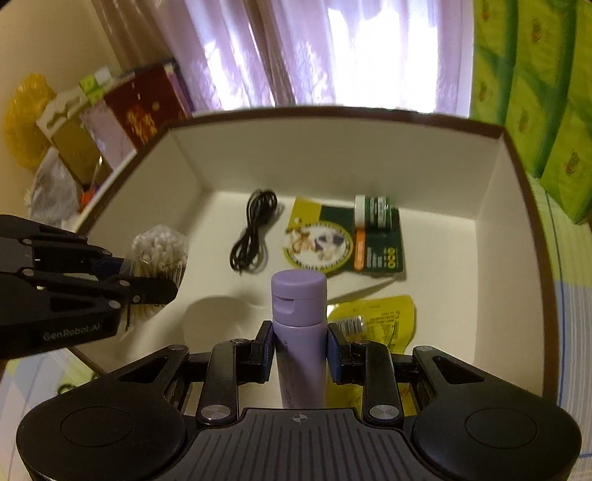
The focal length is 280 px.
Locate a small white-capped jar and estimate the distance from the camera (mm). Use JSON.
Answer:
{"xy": [371, 212], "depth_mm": 255}

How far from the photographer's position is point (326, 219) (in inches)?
11.12

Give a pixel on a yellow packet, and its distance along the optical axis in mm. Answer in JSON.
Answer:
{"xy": [373, 320], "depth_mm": 213}

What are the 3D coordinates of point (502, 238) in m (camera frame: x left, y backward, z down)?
(-0.154, -0.174, -0.004)

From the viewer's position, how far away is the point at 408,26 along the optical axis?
836 millimetres

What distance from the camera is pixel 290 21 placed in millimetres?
936

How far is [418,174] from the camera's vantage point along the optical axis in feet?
0.783

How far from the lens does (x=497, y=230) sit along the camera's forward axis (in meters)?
0.187

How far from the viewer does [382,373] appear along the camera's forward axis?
7.1 centimetres

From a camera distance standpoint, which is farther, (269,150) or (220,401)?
(269,150)

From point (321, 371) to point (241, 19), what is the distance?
1342mm

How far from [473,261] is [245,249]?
0.727ft

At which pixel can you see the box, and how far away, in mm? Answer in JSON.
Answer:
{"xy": [338, 163], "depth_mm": 261}

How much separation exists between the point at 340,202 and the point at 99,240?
0.246 metres

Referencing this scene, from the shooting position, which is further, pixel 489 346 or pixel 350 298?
pixel 350 298

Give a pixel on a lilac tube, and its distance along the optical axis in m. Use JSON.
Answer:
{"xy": [298, 317], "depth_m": 0.107}

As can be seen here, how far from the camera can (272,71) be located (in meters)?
1.138

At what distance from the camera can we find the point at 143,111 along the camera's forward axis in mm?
357

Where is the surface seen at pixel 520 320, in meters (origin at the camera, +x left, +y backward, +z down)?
(-0.128, -0.122, 0.043)

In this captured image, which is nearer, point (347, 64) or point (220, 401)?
point (220, 401)

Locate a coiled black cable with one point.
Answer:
(254,232)

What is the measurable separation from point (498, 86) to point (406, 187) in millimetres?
227
